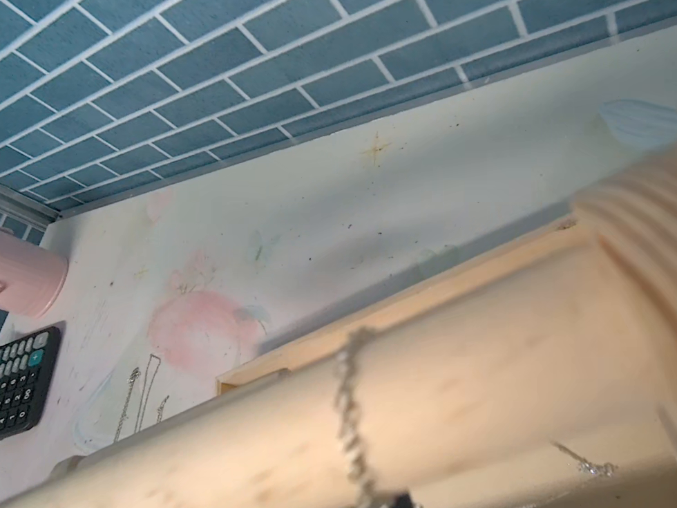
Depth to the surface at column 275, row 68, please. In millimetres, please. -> 454
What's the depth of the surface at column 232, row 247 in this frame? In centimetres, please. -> 50.0
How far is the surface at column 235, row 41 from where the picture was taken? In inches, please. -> 16.9
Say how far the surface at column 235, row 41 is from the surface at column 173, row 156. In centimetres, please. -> 24.7
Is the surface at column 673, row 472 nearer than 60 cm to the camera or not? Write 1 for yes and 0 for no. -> 1
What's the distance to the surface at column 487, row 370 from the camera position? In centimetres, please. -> 4.8
